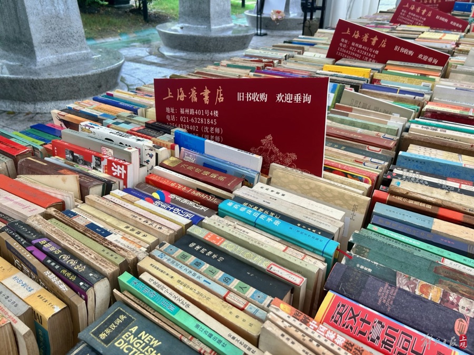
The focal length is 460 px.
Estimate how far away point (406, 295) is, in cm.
57.9
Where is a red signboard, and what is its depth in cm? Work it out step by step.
Location: (252, 115)
Edges: (156, 97), (325, 130)
Apparent size = √((325 − 156)² + (130 − 97)²) = 172 px
Real size ≈ 32.3 cm
Distance from the camera = focal length × real size ÷ apparent size = 460 × 32.3 ÷ 172 = 86.4 cm
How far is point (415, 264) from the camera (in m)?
0.635
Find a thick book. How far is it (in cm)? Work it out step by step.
Location: (234, 269)
Edges: (175, 242), (292, 297)
Apparent size = √((292 − 175)² + (297 − 242)²) = 129 px
Real size ≈ 17.9 cm
Distance from the camera = focal length × real size ÷ apparent size = 460 × 17.9 ÷ 129 = 63.8 cm
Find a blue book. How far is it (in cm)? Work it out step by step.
Location: (282, 230)
Edges: (220, 204), (336, 253)
Apparent size = √((336 − 220)² + (253 − 204)²) = 126 px
Real size ≈ 18.9 cm
Distance from the camera = focal length × real size ÷ apparent size = 460 × 18.9 ÷ 126 = 69.0 cm
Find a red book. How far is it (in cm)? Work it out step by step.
Location: (203, 173)
Edges: (159, 163), (240, 186)
Apparent size = √((240 − 159)² + (186 − 163)²) = 84 px
Real size ≈ 15.1 cm
Distance from the camera = focal length × real size ÷ apparent size = 460 × 15.1 ÷ 84 = 82.7 cm
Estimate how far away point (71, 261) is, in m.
0.626
